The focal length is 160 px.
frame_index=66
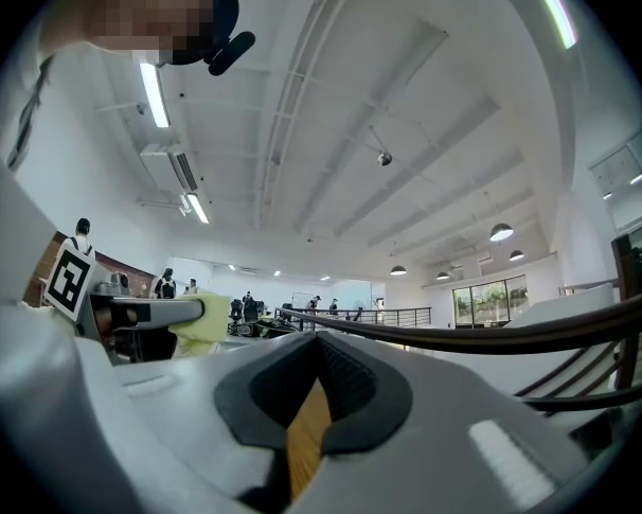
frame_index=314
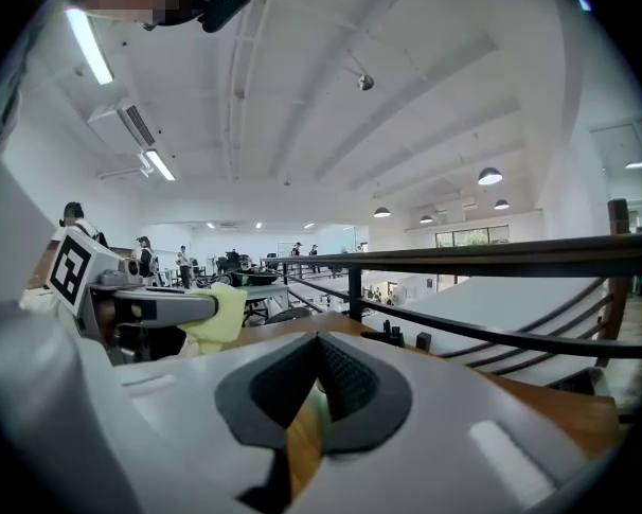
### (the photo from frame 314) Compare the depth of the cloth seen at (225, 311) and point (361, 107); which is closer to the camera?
the cloth seen at (225, 311)

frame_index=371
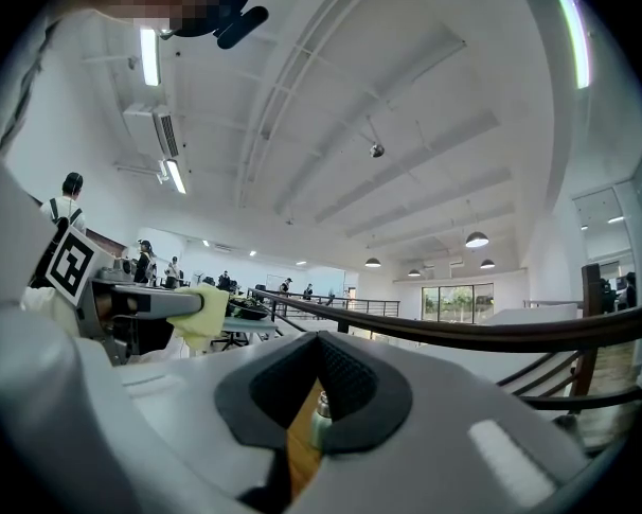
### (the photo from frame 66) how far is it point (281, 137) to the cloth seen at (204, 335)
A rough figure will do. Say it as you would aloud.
two hundred eighty-nine centimetres

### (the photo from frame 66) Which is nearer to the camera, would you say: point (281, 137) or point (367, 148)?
point (281, 137)

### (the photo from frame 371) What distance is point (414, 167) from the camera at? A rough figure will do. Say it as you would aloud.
two hundred eighty-five centimetres

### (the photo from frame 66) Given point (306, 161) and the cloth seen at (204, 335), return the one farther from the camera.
point (306, 161)

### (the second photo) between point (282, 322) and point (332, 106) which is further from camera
point (332, 106)

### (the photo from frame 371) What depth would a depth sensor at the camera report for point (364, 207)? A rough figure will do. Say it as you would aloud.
four hundred fifty-five centimetres

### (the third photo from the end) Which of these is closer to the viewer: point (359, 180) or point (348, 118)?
point (348, 118)

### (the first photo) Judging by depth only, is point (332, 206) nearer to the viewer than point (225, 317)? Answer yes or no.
no

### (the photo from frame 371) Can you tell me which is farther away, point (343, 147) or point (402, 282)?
point (402, 282)

